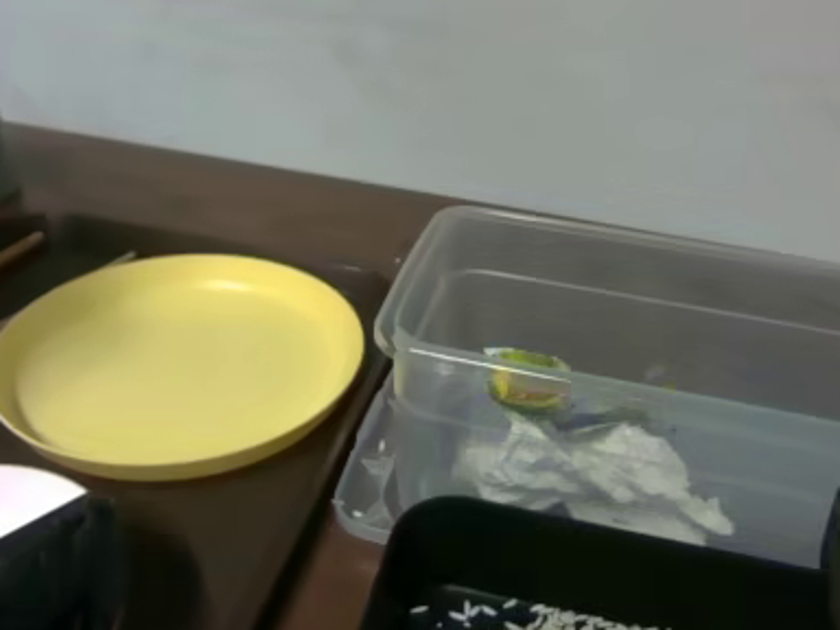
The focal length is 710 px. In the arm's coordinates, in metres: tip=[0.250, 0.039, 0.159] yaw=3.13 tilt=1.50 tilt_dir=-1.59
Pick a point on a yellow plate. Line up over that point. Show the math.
Yellow plate: at (171, 366)
Where the gripper would land: below the image
Error right in the image ≈ -0.143 m
Error up in the image ≈ 0.247 m
Image right, in the arm's axes = (cos(yaw), sin(yaw)) = (cos(3.13), sin(3.13)) = (-1.000, 0.012)
Image up, in the arm's axes = (-sin(yaw), cos(yaw)) = (-0.012, -1.000)
Move = error right · image right + error up · image up = -0.143 · (-1.000, 0.012) + 0.247 · (-0.012, -1.000) = (0.140, -0.249) m
Goal = tip + move = (0.250, 0.039) + (0.140, -0.249) = (0.390, -0.210) m
Length of the move = √(0.140² + (-0.249)²) = 0.286 m
Lined up already (within 0.02 m)? 0.286 ≥ 0.02, so no
